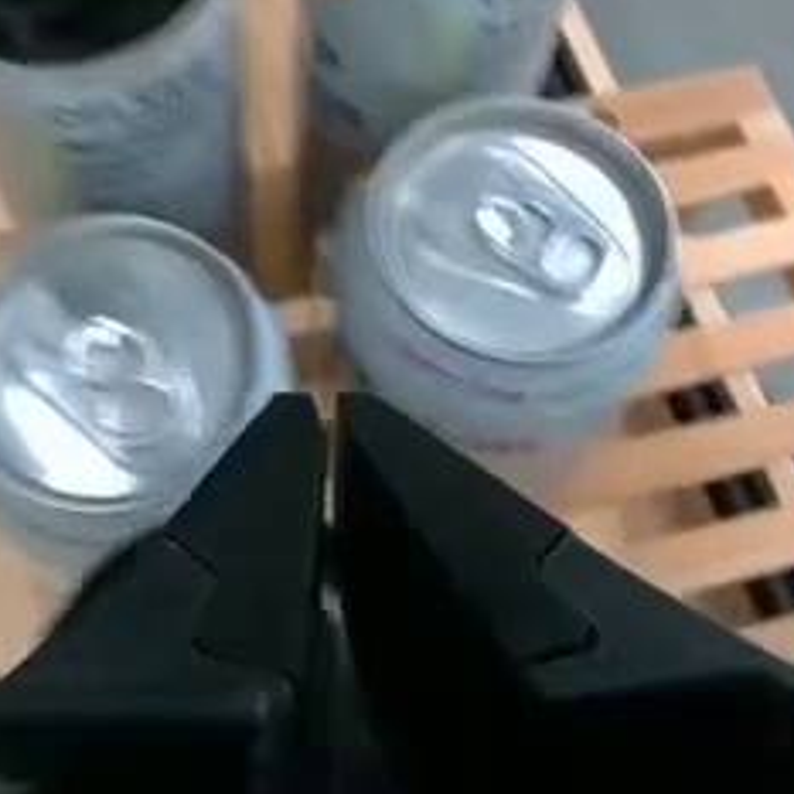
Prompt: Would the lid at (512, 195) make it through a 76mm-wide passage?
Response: Yep

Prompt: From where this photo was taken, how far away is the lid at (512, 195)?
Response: 204mm

